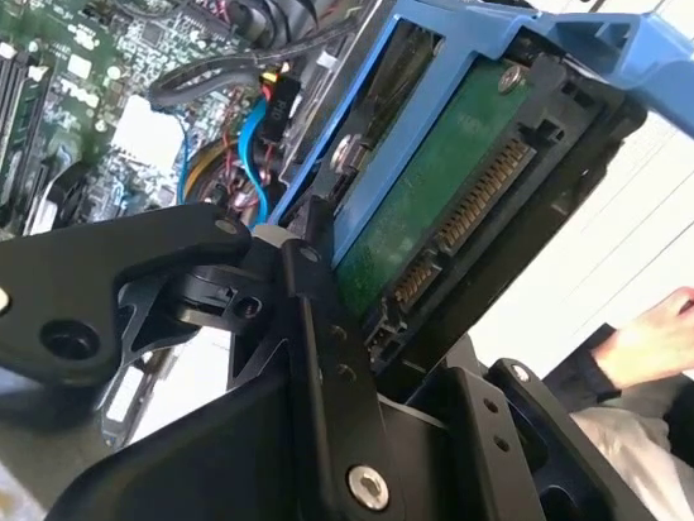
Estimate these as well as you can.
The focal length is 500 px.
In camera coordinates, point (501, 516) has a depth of 2.9 inches.
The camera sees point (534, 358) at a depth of 20.5 inches.
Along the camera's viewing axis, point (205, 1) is 12.7 inches out.
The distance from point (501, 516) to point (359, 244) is 2.8 inches.
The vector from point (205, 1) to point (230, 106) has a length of 2.7 inches.
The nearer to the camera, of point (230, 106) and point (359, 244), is point (359, 244).
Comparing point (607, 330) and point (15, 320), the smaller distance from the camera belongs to point (15, 320).
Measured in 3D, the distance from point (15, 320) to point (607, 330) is 25.8 inches.
